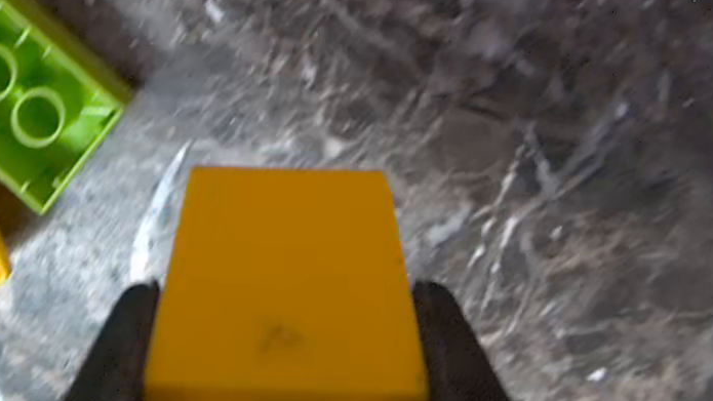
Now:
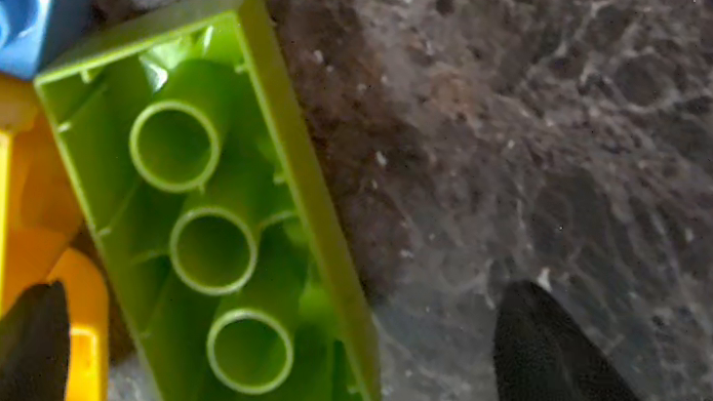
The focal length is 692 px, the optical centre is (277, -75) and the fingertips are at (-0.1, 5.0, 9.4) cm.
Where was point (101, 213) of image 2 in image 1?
out of view
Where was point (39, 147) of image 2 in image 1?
out of view
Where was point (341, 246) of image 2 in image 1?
[87, 54]
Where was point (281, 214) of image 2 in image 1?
[22, 37]
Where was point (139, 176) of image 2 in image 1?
out of view
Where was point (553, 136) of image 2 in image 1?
out of view
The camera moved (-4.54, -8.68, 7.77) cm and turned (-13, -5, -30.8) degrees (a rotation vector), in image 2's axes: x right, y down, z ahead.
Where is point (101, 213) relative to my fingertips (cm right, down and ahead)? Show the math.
Match in image 1: out of view, so can't triangulate
Depth ≈ 10.2 cm
Right of the camera ≈ -2.6 cm
Down from the camera ≈ 4.0 cm
Offset = (right, down, depth) − fingertips = (-2.6, 4.0, 10.2) − (-0.1, 5.0, 9.4) = (-2.5, -1.0, 0.8) cm
If I closed now, would that point be between the fingertips? maybe
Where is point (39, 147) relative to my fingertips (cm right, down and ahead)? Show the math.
Match in image 1: out of view, so can't triangulate
Depth ≈ 10.2 cm
Right of the camera ≈ -3.5 cm
Down from the camera ≈ 3.1 cm
Offset = (right, down, depth) − fingertips = (-3.5, 3.1, 10.2) − (-0.1, 5.0, 9.4) = (-3.4, -1.9, 0.8) cm
If I closed now, would that point be between the fingertips? no
